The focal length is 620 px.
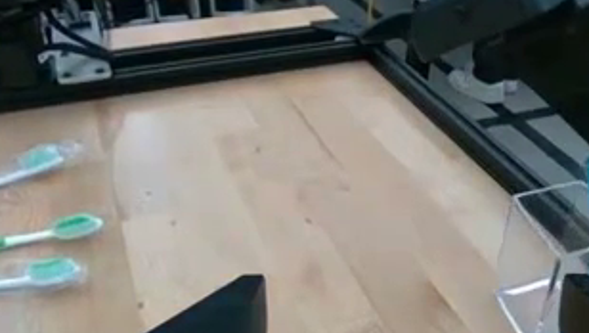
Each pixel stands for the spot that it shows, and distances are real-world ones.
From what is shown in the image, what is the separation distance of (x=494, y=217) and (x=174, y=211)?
0.249 meters

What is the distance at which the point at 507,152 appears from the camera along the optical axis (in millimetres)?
522

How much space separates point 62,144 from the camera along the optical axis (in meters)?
0.570

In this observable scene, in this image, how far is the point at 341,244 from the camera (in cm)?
45.0

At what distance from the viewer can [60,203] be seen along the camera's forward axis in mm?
497

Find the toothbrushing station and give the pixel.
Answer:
(551, 295)

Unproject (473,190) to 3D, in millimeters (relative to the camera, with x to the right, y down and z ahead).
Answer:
(150, 20, 502)

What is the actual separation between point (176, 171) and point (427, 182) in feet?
0.694

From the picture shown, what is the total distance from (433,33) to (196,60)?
1.549 ft

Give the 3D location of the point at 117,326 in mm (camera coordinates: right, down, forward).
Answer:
(-109, 99, 389)

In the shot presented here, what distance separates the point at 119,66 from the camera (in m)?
0.674

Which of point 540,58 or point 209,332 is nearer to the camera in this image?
point 209,332

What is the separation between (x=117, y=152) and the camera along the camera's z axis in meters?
0.557

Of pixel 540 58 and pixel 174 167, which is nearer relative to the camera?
pixel 540 58

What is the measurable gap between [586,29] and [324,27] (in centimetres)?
51.7

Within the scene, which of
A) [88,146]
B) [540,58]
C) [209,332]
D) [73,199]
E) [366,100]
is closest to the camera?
[209,332]

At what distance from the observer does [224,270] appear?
42.8cm

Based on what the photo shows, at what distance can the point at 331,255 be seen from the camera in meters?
0.439
